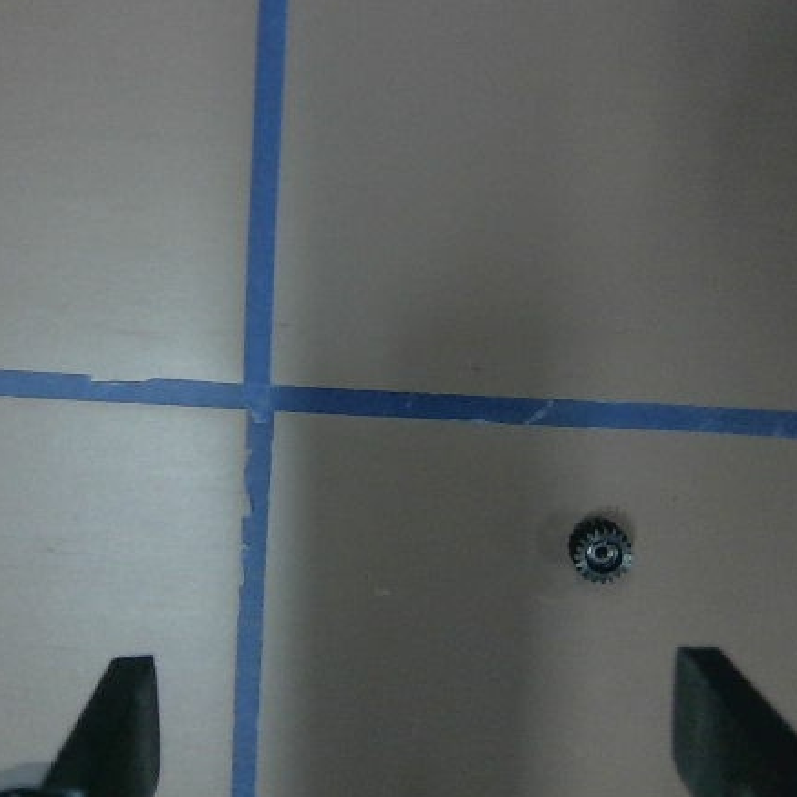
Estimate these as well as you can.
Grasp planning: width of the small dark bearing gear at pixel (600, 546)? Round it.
1 in
